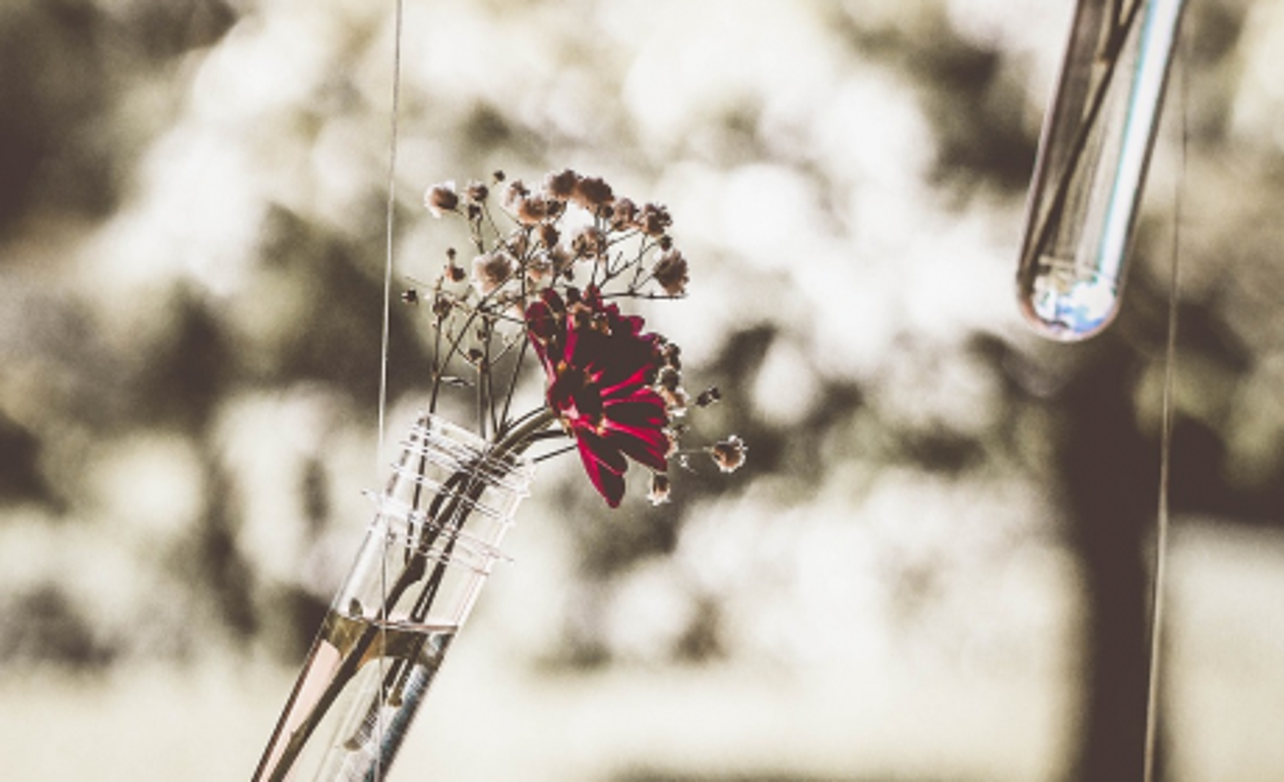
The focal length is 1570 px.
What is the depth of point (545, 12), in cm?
44.3
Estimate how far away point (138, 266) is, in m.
0.41
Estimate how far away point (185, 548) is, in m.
0.41
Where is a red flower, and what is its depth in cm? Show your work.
Location: (601, 384)
Edge pixels: (568, 289), (623, 492)
Size in pixels = √((623 − 568)² + (492 − 289)²) = 210 px
Physical size ≈ 4.5 cm
Distance = focal length × physical size ÷ size in pixels = 1570 × 4.5 ÷ 210 = 33.6 cm
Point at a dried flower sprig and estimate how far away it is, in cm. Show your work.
Location: (565, 322)
Edge pixels: (478, 182), (668, 498)
Size in pixels = √((668 − 478)² + (498 − 182)²) = 369 px
Physical size ≈ 8.0 cm
Distance = focal length × physical size ÷ size in pixels = 1570 × 8.0 ÷ 369 = 34.0 cm
